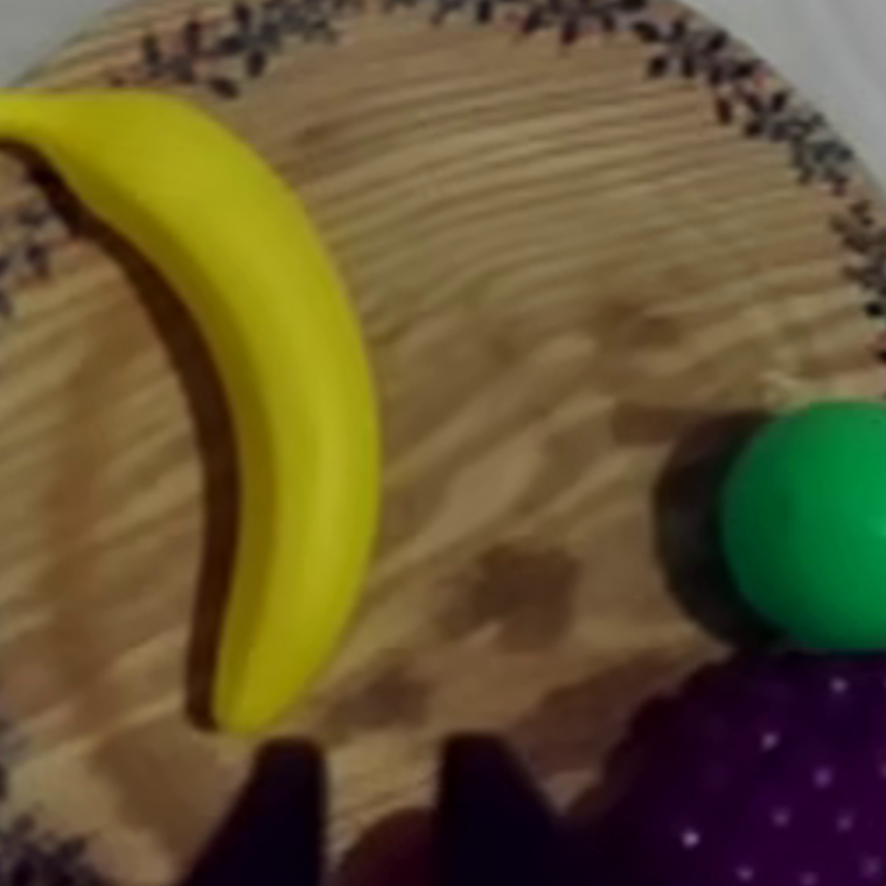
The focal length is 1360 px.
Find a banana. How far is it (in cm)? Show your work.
Location: (176, 187)
Edge pixels: (100, 93), (339, 642)
Span in the image = sqrt((339 - 100)^2 + (642 - 93)^2) = 599 px
True span: about 13.3 cm
Depth = focal length * true span / span in the image = 1360 * 13.3 / 599 = 30.2 cm
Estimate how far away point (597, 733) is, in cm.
35.2
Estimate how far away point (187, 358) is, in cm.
32.2
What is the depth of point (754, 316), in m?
0.374
